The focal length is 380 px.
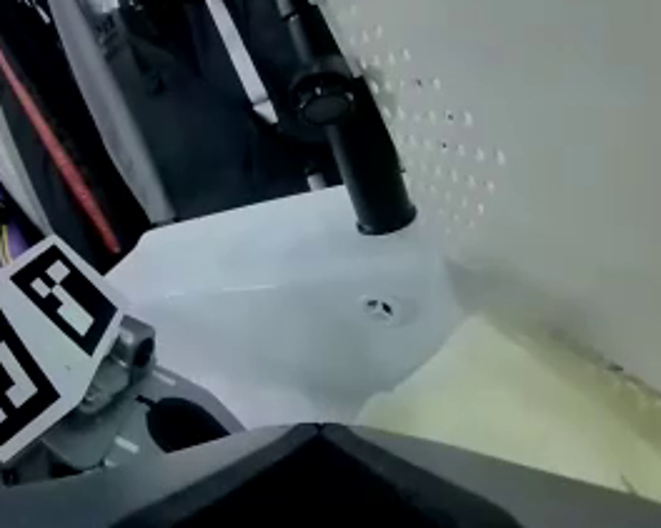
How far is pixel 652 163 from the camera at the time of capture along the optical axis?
63 mm

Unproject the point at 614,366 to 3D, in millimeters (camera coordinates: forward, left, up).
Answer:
(123, -107, -40)

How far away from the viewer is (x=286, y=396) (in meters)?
0.297

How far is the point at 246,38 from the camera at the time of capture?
1.579 feet

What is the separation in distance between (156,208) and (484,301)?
1.972 feet

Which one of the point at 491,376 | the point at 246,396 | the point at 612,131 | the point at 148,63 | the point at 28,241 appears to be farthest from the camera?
the point at 28,241

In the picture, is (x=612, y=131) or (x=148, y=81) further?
(x=148, y=81)

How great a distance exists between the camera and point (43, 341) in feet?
0.435

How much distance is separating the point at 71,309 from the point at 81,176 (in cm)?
62.1

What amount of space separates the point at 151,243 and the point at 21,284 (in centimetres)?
33.1

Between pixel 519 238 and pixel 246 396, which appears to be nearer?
pixel 519 238

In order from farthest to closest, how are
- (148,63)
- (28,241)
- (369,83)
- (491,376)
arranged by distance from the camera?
1. (28,241)
2. (148,63)
3. (491,376)
4. (369,83)

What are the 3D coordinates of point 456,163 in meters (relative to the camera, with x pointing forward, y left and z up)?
(0.133, -0.047, 0.037)

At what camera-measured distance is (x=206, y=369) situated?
1.091 feet

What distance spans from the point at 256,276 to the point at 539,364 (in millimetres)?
215

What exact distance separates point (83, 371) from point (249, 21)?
0.501 meters

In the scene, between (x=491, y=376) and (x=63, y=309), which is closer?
(x=63, y=309)

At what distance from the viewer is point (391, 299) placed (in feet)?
0.786

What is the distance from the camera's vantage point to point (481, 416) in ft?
0.574

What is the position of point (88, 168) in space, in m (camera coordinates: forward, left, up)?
(0.644, 0.468, 0.179)

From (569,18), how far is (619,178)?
0.038m

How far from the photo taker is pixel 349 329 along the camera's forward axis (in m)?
0.261

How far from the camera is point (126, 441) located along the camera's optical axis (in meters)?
0.165
